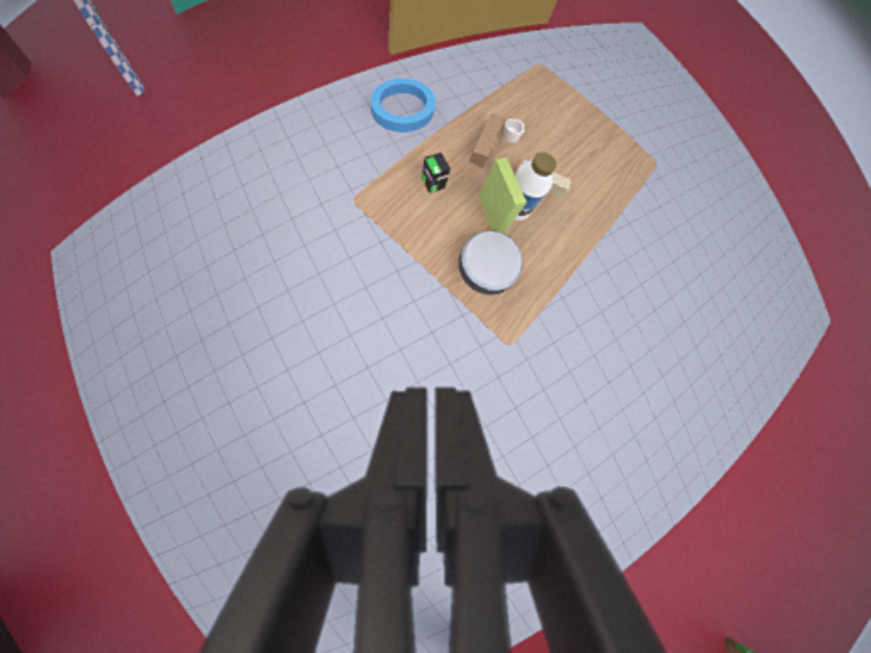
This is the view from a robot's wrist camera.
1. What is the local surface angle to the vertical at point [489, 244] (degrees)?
90 deg
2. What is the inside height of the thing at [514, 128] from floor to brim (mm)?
20 mm
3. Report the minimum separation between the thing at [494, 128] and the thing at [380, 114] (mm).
86 mm
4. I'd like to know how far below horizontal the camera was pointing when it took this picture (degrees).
78 deg
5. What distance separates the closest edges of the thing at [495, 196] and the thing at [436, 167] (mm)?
51 mm
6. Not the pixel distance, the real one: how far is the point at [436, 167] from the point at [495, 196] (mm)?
89 mm
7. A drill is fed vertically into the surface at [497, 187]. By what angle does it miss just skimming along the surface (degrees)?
1 deg
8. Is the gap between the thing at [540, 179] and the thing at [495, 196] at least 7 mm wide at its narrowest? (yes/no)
Yes
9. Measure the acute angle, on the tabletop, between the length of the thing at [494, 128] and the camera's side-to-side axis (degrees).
67 deg
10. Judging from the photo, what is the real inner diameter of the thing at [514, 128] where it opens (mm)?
29 mm
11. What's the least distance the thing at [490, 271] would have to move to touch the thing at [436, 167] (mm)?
92 mm
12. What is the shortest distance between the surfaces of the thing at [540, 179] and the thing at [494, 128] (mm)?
54 mm
